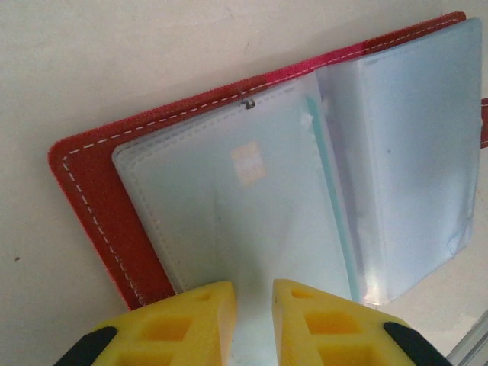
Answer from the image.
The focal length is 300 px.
Left or right: which way must the jaws travel to line up with the red card holder near (80, 159)? Tell me briefly. Looks like left.
Please report the up or down distance, in the wrist camera image, between the gripper's pointing line and the red card holder near (80, 159). Report lengths in inches. Tell me briefly. Just 2 inches up.
